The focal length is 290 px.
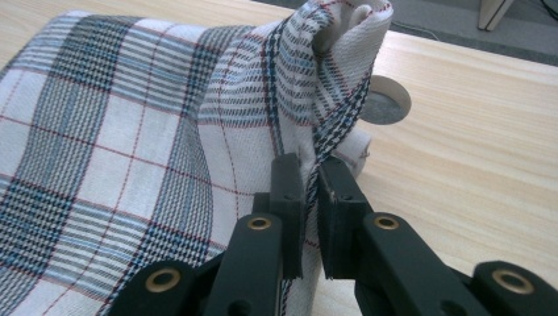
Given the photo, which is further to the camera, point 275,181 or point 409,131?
point 409,131

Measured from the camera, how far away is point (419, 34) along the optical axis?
129.4 centimetres

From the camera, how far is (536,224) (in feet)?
0.552

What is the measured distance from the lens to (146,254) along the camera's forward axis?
0.133 metres

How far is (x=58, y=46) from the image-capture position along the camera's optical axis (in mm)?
153

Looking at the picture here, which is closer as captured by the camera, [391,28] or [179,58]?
[179,58]

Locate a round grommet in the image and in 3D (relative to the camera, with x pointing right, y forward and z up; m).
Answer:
[383,100], at (0.085, 0.231, 0.047)

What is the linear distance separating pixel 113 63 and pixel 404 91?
7.87 inches

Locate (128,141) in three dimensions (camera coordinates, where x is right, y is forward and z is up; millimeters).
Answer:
(-76, 144, 9)

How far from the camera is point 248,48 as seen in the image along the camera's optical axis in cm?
9.2

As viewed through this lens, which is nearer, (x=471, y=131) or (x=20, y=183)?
(x=20, y=183)

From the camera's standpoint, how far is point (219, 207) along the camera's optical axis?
112 mm

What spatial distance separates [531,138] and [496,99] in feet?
0.124

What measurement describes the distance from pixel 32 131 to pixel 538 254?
28.2cm

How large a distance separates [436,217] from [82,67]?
21.5 centimetres

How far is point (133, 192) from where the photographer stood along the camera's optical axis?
144mm

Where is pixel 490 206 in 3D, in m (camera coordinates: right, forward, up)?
(0.130, 0.175, -0.029)

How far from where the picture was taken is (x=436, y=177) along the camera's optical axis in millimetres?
186
